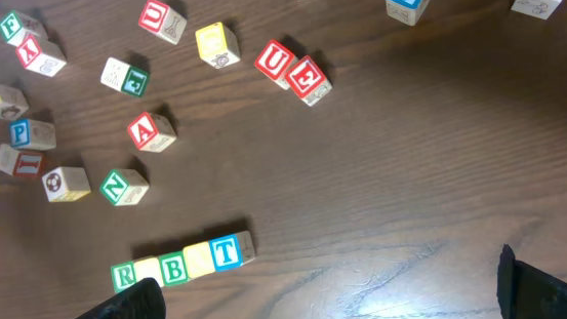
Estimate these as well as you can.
Q: Say whether the arm needs to shift left or right to align with the pale yellow cube located at (198,257).
A: Left
Q: The pale block located at (66,182), left or right of the fingertips, and how much in cm? Roughly is fine.
A: Left by 29 centimetres
Q: Distance the end effector must still advance to draw even with the pale block located at (66,182) in cm? Roughly is fine.
A: Approximately 26 centimetres
Q: With 38 centimetres more along my pointing direction, would I still be short of the pale yellow cube located at (198,257)?
A: Nope
